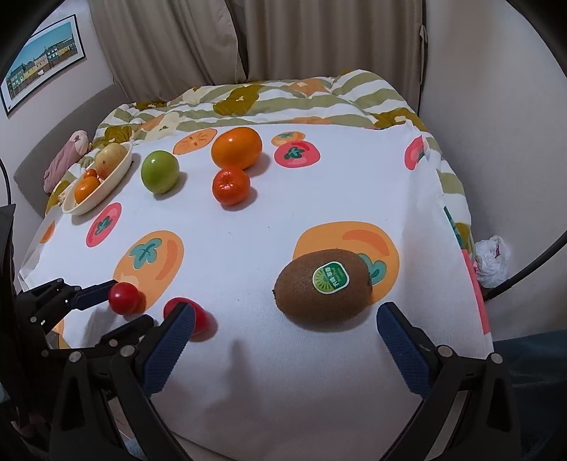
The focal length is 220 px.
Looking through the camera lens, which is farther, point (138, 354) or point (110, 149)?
point (110, 149)

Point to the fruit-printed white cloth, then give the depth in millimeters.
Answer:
[248,231], 200 millimeters

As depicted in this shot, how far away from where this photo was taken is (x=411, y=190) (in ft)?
0.620

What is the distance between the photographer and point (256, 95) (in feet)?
2.493

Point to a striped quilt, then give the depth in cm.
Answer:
[284,103], 69.5 cm

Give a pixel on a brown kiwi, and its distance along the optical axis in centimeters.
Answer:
(324, 286), 12.2 centimeters

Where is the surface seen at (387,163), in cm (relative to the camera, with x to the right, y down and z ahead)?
(12.6, -9.7, 23.2)

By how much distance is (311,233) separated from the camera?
0.190 meters

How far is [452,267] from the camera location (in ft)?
0.311

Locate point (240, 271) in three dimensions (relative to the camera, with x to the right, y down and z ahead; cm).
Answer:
(-3.6, 2.4, 17.7)

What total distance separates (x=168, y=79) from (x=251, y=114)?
1.036m

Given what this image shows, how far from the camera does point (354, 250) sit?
0.573 feet

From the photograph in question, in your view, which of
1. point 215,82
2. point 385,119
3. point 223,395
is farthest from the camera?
point 215,82

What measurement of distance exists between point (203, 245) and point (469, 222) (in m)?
0.511

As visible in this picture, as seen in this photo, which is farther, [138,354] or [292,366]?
[292,366]

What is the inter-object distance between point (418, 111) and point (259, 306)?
1.418 m

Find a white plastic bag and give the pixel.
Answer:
(493, 261)

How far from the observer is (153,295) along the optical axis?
17.2 centimetres

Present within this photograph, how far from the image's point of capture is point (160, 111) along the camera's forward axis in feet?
3.421

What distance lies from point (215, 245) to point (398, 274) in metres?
0.162

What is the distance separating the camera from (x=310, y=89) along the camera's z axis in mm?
840
